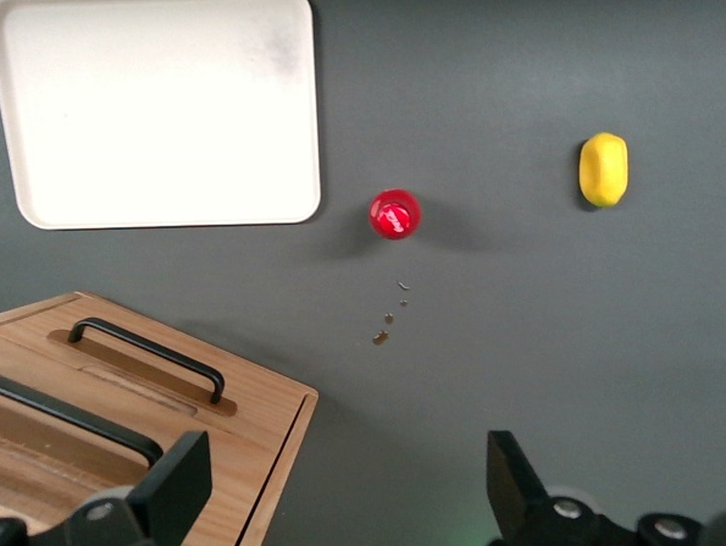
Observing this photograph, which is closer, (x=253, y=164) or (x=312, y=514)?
(x=253, y=164)

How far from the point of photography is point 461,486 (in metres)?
0.641

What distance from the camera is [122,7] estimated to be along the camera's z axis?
1.815 feet

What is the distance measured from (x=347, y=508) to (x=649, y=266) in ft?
1.692

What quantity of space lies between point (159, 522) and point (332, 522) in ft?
2.056

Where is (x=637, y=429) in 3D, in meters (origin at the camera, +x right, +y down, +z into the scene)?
(0.367, 0.209, 0.613)

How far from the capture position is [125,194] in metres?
0.592

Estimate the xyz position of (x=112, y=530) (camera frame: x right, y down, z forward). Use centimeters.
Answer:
(-4.8, 5.0, 9.0)

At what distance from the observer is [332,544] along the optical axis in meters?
0.667

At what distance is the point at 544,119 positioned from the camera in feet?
1.804

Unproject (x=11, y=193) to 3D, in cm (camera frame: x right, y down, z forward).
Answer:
(-44.5, -10.0, 60.0)

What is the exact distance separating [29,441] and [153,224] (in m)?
0.319

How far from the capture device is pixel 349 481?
648 mm

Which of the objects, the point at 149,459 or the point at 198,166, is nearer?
the point at 149,459

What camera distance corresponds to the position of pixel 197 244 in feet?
1.968

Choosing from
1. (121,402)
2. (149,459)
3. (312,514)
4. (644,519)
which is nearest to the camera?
(644,519)

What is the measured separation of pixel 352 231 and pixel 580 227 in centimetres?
28.0

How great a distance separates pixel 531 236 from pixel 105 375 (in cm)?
49.5

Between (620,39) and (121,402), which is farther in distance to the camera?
(620,39)

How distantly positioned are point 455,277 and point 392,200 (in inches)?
7.48

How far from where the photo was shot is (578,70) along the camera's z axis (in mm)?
538

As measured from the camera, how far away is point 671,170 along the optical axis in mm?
552

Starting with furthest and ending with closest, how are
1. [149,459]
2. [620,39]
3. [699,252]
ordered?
1. [699,252]
2. [620,39]
3. [149,459]
